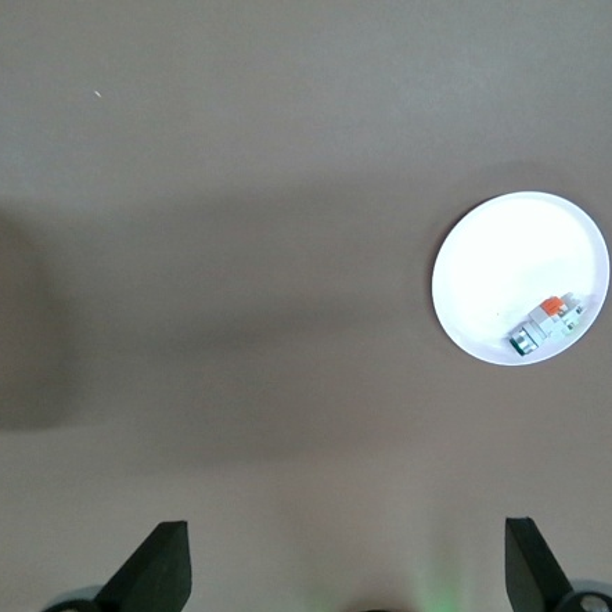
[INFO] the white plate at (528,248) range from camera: 55.5 centimetres
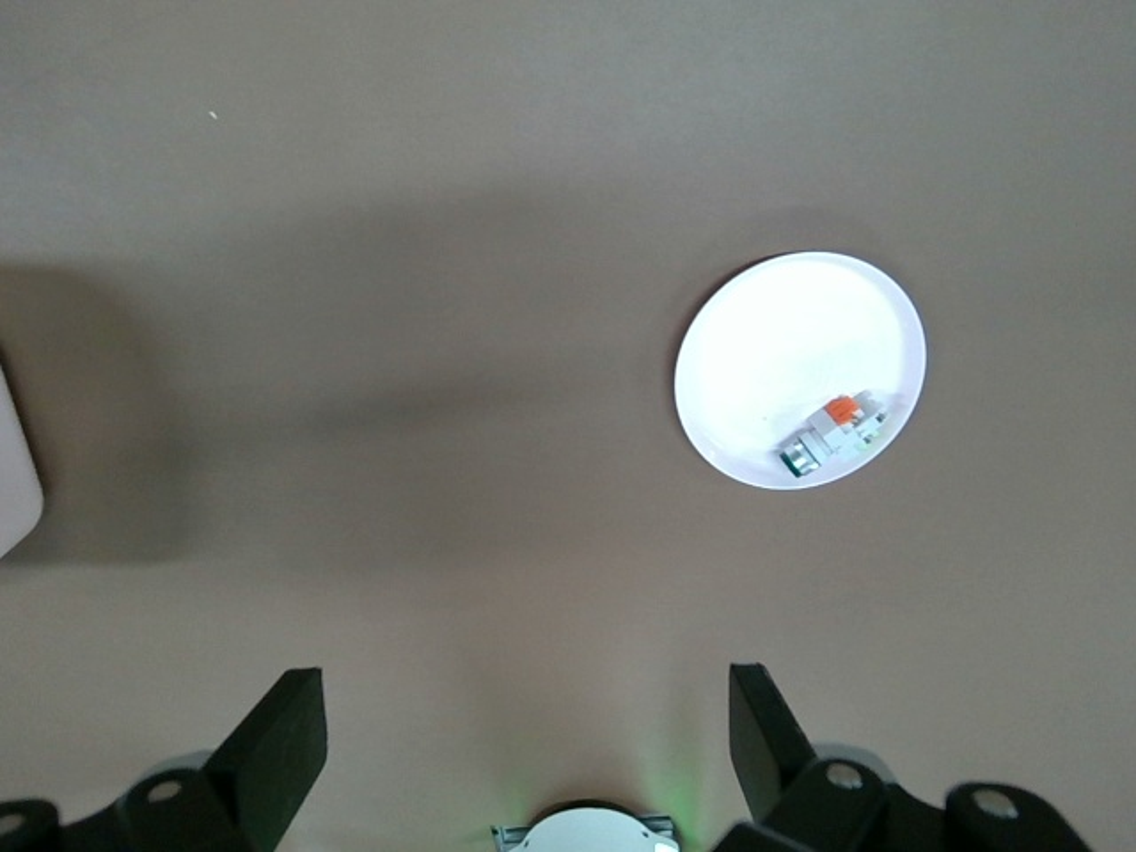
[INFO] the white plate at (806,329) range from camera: 50.8 centimetres
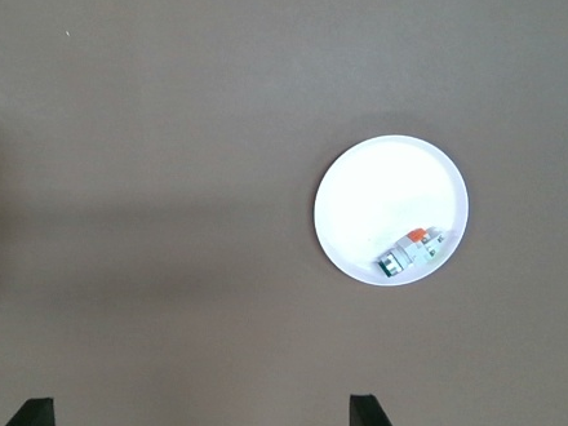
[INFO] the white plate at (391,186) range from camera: 61.2 centimetres
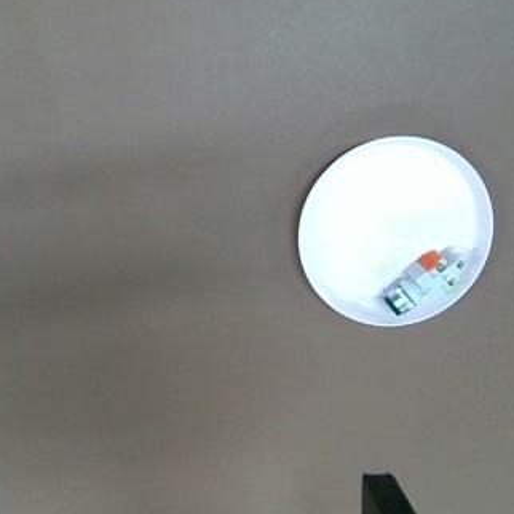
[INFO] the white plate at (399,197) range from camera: 58.9 centimetres
